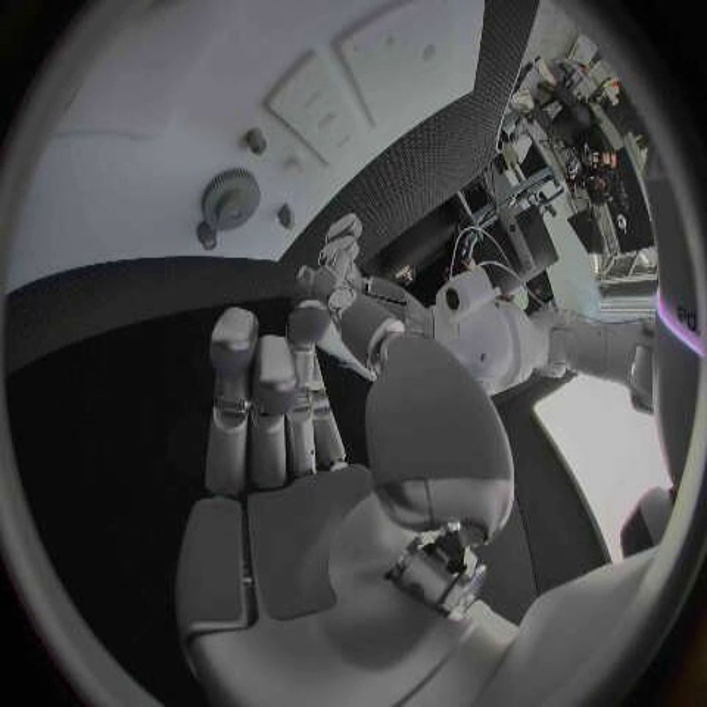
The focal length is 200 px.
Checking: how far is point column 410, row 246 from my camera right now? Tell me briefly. Maybe 125.0 centimetres.
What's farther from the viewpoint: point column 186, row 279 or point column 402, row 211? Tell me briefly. My answer is point column 402, row 211.
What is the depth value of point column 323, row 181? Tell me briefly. About 22.3 centimetres from the camera.
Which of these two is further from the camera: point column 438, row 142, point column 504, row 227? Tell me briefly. Point column 504, row 227.
